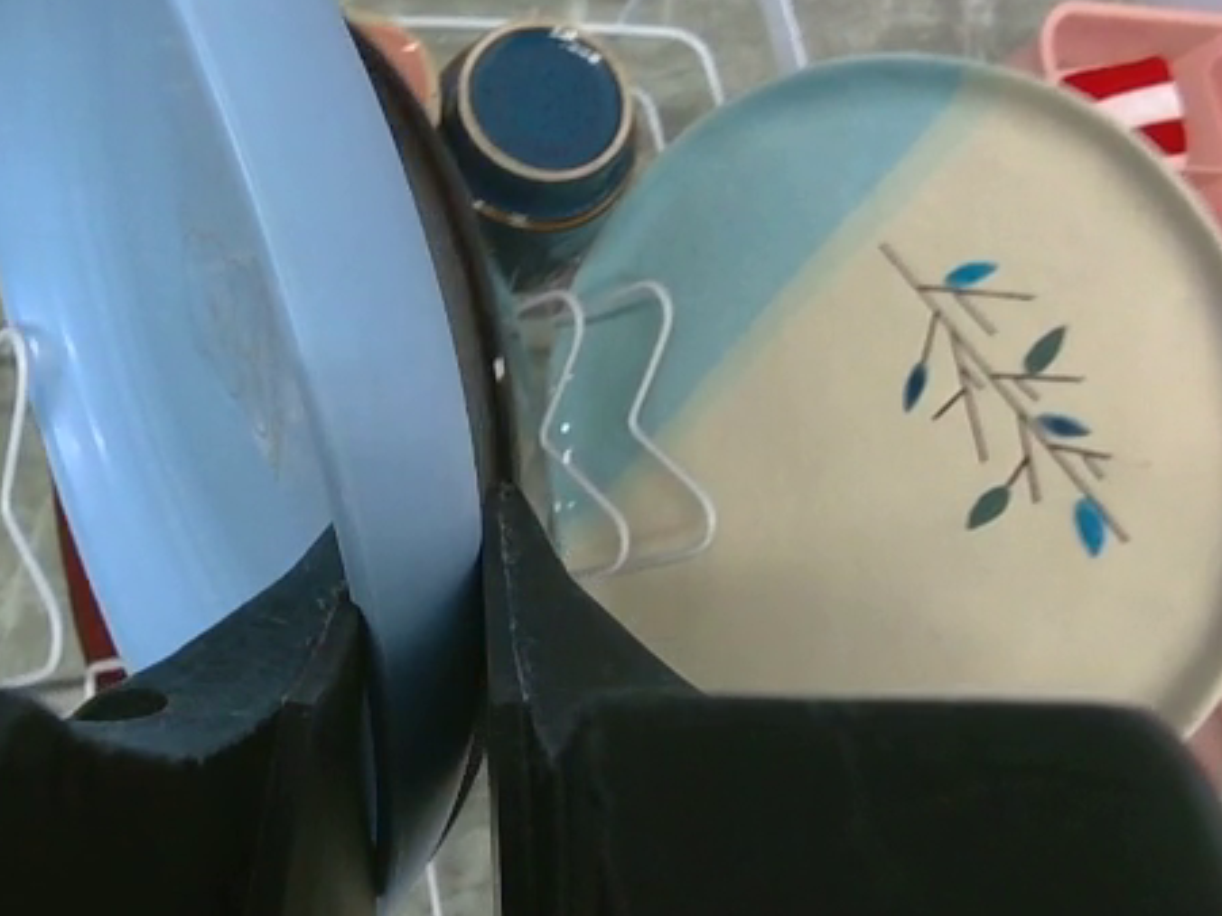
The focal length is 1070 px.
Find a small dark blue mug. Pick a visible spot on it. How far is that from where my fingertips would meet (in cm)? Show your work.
Where the fingertips would meet: pixel (440, 512), depth ≈ 14.9 cm
Small dark blue mug: pixel (540, 120), depth ≈ 29.7 cm
Forward = object depth − fingertip depth = 29.7 − 14.9 = 14.8 cm
Right of the fingertips ≈ 2.3 cm
Down from the fingertips ≈ -9.0 cm
Straight-line distance = √(forward² + right² + down²) = √(14.8² + 2.3² + (-9.0)²) = 17.5 cm
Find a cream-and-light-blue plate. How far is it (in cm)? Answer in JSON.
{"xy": [965, 391], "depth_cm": 26.2}
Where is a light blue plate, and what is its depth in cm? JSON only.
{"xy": [215, 264], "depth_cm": 20.6}
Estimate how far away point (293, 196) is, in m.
0.10
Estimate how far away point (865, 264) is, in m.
0.28
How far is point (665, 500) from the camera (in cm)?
32.5
